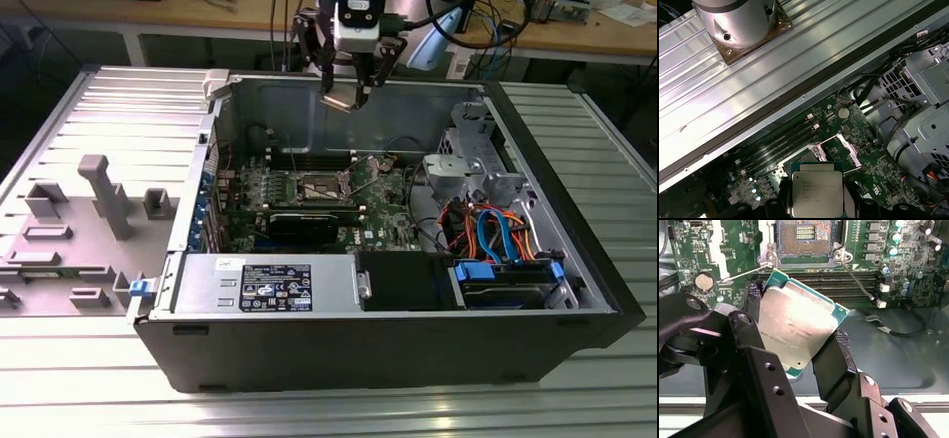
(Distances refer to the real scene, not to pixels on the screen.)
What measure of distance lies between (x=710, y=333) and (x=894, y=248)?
250 millimetres

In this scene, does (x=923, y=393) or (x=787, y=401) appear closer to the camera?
(x=787, y=401)

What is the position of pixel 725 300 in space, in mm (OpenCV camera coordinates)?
(-94, -34, 325)

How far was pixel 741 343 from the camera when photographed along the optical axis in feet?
0.318

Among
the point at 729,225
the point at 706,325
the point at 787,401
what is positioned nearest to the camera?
the point at 787,401

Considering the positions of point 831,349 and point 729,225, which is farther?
point 729,225

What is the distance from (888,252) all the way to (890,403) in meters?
0.220

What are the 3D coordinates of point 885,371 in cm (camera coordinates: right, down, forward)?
(7.3, 3.9, 25.7)

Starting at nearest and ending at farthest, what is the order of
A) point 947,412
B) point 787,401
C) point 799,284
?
point 787,401 < point 799,284 < point 947,412

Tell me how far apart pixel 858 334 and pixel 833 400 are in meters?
0.186

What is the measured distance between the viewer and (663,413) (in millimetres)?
211

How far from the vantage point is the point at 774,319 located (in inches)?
5.58

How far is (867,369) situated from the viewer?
26.0 centimetres

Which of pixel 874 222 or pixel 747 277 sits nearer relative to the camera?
pixel 874 222

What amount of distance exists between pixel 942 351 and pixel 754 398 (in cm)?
25.0

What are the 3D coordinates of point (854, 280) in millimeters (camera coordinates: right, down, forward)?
(56, -54, 321)

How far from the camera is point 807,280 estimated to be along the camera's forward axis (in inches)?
12.46

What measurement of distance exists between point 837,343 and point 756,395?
76 mm

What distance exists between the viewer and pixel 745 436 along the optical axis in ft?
0.222

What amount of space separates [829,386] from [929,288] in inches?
9.86

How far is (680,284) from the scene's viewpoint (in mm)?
324

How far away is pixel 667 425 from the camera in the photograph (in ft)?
0.711

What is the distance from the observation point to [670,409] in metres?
0.209
